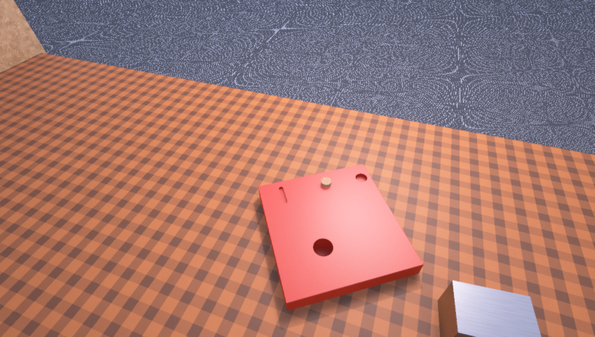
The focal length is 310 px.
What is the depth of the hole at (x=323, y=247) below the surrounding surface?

2cm

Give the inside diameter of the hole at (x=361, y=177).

2cm

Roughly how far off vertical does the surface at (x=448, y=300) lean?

0°

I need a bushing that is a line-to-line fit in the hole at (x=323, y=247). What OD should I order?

3cm

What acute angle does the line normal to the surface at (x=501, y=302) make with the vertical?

0°

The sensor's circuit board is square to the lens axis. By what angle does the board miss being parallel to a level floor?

45°

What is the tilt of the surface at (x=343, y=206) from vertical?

90°

